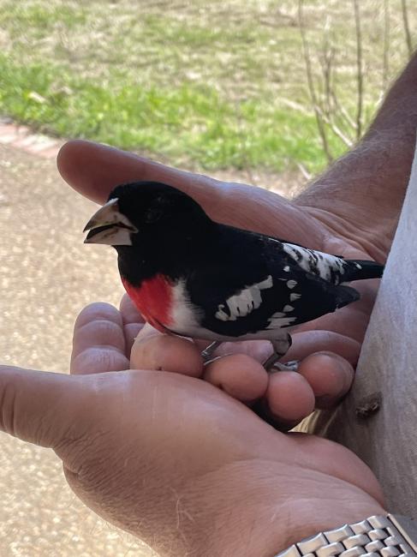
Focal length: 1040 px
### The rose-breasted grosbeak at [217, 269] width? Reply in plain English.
Probably around 6.5 centimeters.

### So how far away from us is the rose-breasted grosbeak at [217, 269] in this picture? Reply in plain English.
The rose-breasted grosbeak at [217, 269] sits about 52.3 centimeters away.

